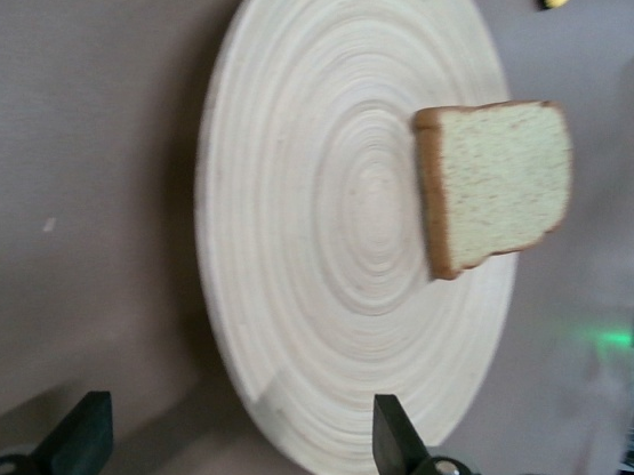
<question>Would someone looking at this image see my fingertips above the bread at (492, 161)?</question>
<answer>No.</answer>
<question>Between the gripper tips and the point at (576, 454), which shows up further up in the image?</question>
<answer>The gripper tips.</answer>
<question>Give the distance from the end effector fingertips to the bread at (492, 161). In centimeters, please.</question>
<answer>24 cm.</answer>
